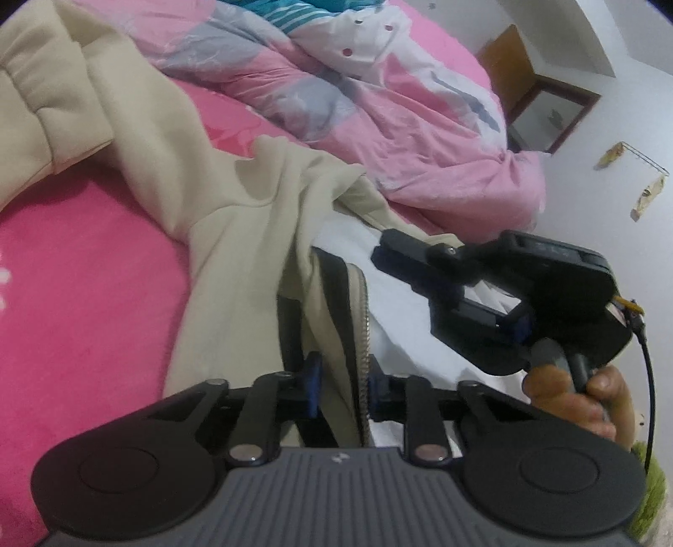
The nearer to the camera, of the spot at x=306, y=30 and the spot at x=238, y=41, is the spot at x=238, y=41.
From the spot at x=250, y=418 to the spot at x=239, y=280 it is 8.3 cm.
In this image, the depth of the spot at x=588, y=300 is roughly 13.2 cm.
The spot at x=239, y=280 sits 14.4 cm from the camera.
The 3D distance between the spot at x=588, y=300 and the spot at x=238, y=41 comes to 60.7 cm.
The spot at x=213, y=161 is at a depth of 18.9 cm.
